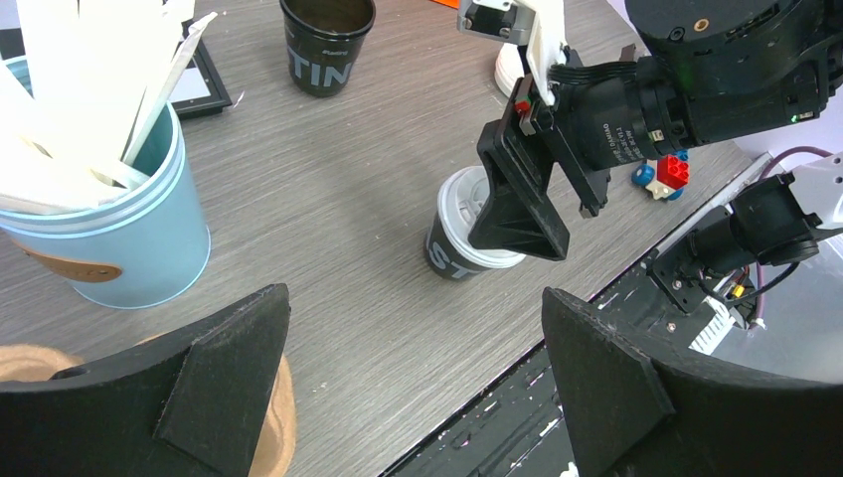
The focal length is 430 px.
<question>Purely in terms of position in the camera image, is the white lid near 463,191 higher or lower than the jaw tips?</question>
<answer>Higher</answer>
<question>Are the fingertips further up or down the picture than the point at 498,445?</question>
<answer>Up</answer>
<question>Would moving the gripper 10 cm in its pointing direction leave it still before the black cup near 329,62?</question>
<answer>Yes</answer>
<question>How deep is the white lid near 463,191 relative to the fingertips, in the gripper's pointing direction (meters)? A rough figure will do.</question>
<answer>0.17 m</answer>
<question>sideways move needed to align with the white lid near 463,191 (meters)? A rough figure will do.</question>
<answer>0.04 m to the right</answer>
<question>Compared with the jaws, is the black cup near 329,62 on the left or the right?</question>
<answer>Left</answer>
